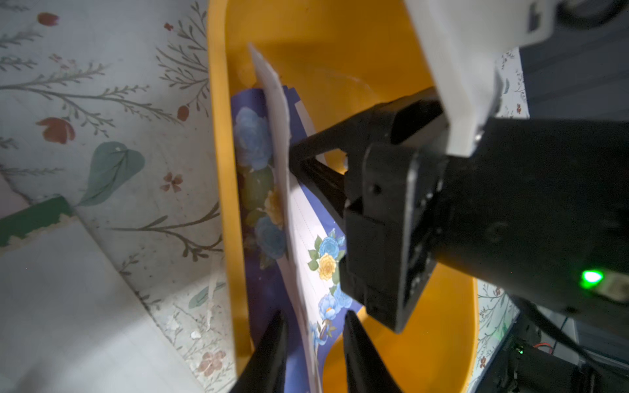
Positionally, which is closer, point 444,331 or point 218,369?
point 218,369

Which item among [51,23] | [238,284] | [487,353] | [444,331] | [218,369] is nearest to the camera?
[238,284]

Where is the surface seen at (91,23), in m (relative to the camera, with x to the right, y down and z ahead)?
(-0.107, -0.078, 0.106)

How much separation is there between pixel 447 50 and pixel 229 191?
0.230ft

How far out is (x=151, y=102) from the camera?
11.8cm

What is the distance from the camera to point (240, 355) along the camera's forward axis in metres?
0.074

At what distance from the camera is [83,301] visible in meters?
0.101

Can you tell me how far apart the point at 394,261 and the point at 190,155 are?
119 mm

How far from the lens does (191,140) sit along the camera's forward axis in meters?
0.127

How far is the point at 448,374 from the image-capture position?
15.9 centimetres

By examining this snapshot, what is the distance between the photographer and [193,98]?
12.8 cm

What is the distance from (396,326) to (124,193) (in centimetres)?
13.9

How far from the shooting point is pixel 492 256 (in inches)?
2.86

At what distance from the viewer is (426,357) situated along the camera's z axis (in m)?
0.171

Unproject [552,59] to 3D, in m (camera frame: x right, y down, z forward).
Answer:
(0.429, -0.230, 0.395)

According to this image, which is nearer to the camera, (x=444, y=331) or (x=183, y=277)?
(x=183, y=277)

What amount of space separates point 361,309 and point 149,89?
7.72 inches

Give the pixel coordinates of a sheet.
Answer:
(280,136)
